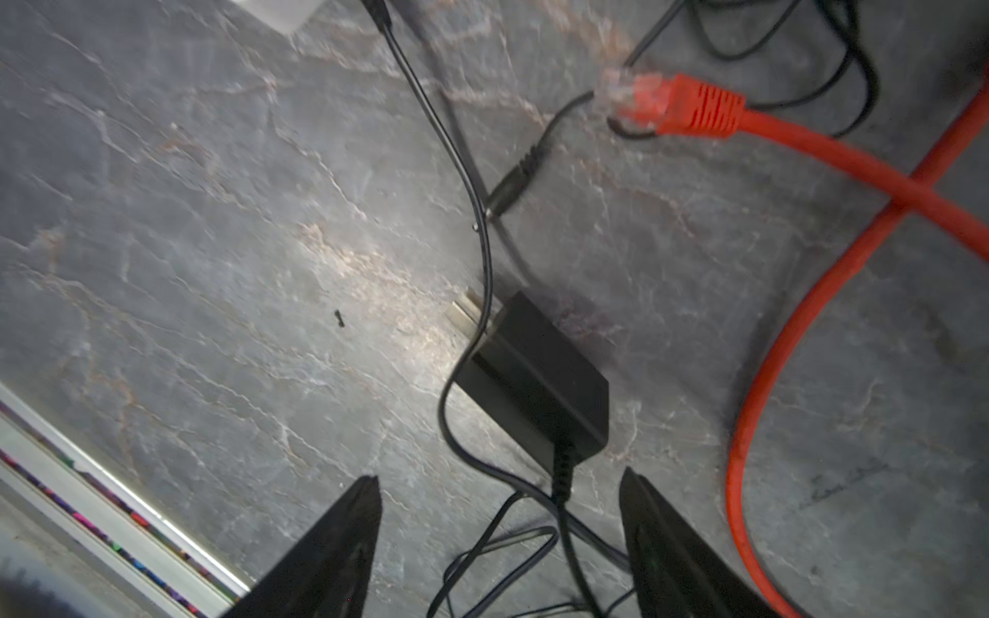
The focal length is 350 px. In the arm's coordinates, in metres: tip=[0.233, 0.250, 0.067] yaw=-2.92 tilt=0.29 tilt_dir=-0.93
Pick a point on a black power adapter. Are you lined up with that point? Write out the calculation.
Black power adapter: pixel (534, 379)
Going straight down, the gripper lands at: (511, 394)
Gap right in the image ≈ 0.010 m
Gap up in the image ≈ 0.023 m
Image right, in the arm's axes = (cos(yaw), sin(yaw)) = (cos(-2.92), sin(-2.92)) = (-0.976, -0.220)
Image up, in the arm's axes = (-sin(yaw), cos(yaw)) = (0.220, -0.976)
Move = gap right × image right + gap up × image up = 0.010 × (-0.976, -0.220) + 0.023 × (0.220, -0.976) = (-0.005, -0.025) m
New position = tip + move = (0.233, 0.250) + (-0.005, -0.025) = (0.228, 0.225) m
Distance to move = √((-0.005)² + (-0.025)²) = 0.025 m
Lined up (within 0.02 m)? 0.025 ≥ 0.02, so no
